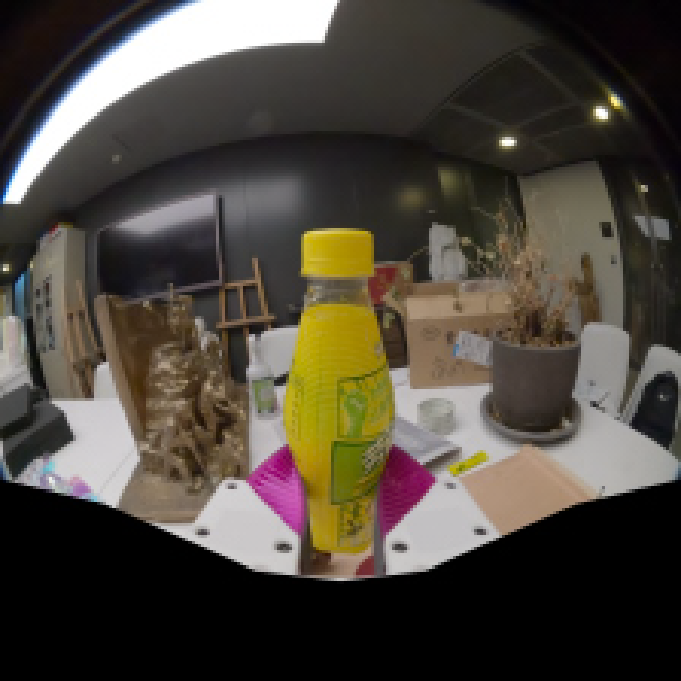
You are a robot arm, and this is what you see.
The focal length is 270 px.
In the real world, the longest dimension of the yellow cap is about 27 mm.
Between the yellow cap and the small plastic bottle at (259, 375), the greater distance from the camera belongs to the small plastic bottle.
